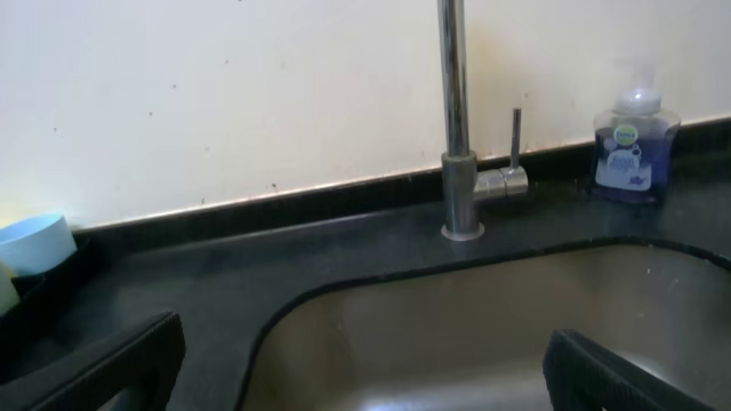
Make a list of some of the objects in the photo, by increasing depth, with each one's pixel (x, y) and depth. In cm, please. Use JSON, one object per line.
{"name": "silver metal faucet", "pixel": [464, 187], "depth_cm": 40.9}
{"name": "black tray", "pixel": [43, 297], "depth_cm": 41.7}
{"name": "light blue bowl", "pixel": [35, 244], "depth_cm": 42.9}
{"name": "stainless steel sink", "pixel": [474, 338], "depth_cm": 43.2}

